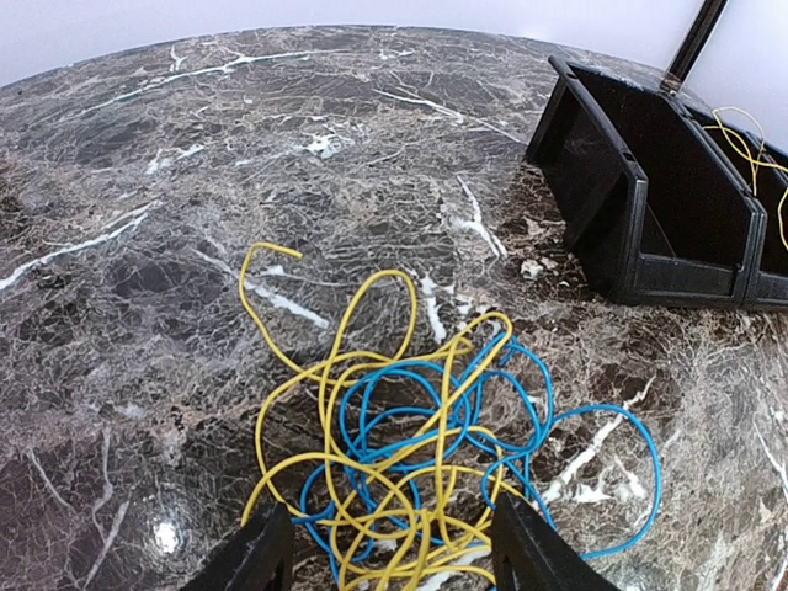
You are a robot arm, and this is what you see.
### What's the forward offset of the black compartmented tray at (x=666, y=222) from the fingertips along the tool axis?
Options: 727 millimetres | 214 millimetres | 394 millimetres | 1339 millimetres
214 millimetres

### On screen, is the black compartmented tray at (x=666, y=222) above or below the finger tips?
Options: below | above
above

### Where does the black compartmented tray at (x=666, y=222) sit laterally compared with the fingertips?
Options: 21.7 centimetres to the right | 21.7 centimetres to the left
21.7 centimetres to the right

